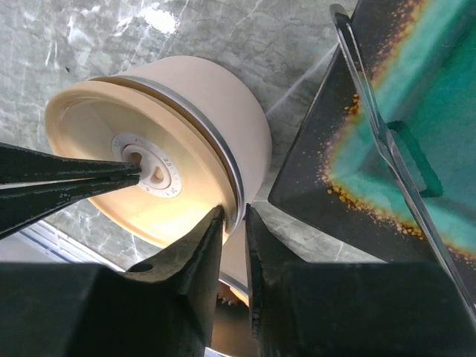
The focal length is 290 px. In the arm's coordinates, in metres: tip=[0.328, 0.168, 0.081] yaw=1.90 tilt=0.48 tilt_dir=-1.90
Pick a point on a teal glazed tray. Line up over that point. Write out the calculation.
Teal glazed tray: pixel (335, 184)
Spot straight below the gripper: (251, 186)
Gap right in the image ~ 0.044 m
Gap up in the image ~ -0.004 m
Image right, in the arm's axes = (cos(yaw), sin(yaw)) = (cos(1.90), sin(1.90)) = (-0.323, 0.946)
Image up, in the arm's axes = (-sin(yaw), cos(yaw)) = (-0.946, -0.323)
Move = gap right * image right + gap up * image up = 0.044 * (-0.323, 0.946) + (-0.004) * (-0.946, -0.323) = (-0.010, 0.043) m
New position = tip + move = (0.328, 0.168) + (-0.010, 0.043) = (0.318, 0.211) m
Distance to move = sqrt((-0.010)**2 + 0.043**2) = 0.044 m
Lined up before moving (within 0.02 m)? 0.044 >= 0.02, so no
